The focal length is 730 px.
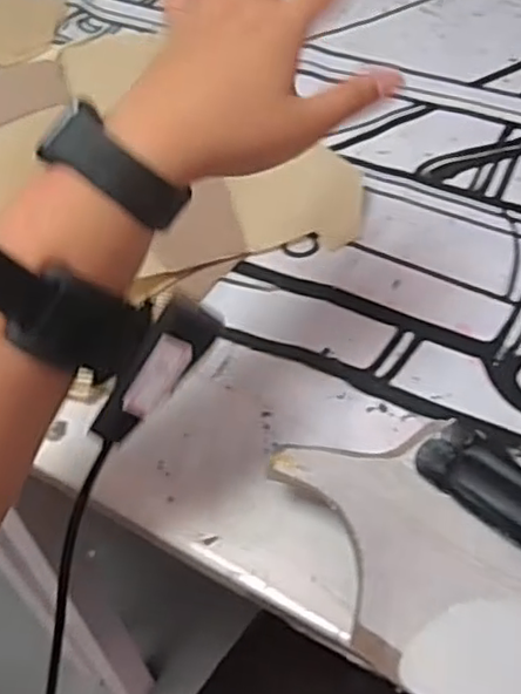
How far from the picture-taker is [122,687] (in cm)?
110.5

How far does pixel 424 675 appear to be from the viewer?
358 millimetres

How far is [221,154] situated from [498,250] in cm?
32.0

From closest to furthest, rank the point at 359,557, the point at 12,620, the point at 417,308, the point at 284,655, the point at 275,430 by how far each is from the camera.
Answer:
the point at 359,557, the point at 275,430, the point at 417,308, the point at 284,655, the point at 12,620

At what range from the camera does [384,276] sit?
0.523 m

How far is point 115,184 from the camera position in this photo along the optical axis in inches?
11.33

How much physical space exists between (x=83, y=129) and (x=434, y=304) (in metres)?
0.301

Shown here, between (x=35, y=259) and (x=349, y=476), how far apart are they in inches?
8.23

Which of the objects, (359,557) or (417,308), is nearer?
(359,557)

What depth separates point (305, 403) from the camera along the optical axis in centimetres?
46.1

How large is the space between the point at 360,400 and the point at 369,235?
0.486 feet

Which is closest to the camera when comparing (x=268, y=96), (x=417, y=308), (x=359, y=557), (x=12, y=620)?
(x=268, y=96)

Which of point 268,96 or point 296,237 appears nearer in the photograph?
point 268,96

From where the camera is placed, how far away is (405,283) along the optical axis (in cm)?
51.9

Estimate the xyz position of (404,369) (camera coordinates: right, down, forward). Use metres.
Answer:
(0.094, 0.014, 0.475)

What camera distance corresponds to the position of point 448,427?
43.4 cm

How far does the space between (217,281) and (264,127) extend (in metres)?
0.250

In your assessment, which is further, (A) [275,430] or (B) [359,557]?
(A) [275,430]

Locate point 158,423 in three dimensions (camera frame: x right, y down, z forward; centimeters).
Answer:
(-6.1, 4.5, 46.3)

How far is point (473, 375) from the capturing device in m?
0.468

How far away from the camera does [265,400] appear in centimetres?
46.6

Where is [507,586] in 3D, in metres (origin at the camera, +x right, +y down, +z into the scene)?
(0.127, 0.120, 0.385)

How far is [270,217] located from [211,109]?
0.898 feet
